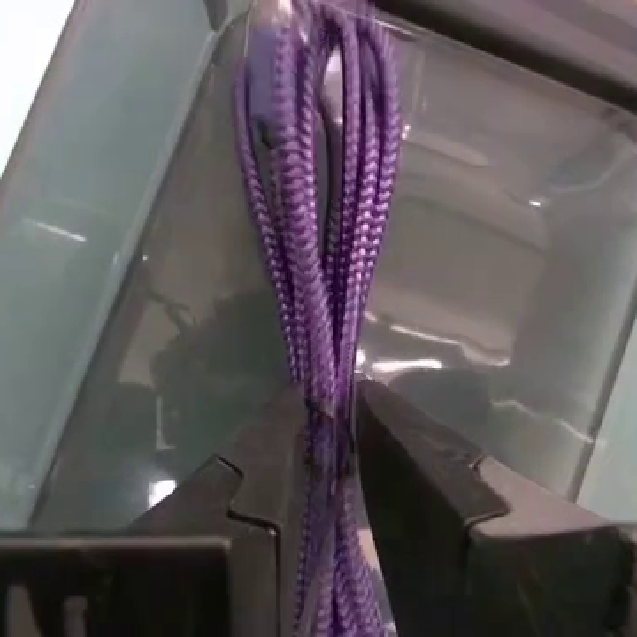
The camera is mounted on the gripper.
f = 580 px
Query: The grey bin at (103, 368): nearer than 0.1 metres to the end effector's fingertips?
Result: Yes
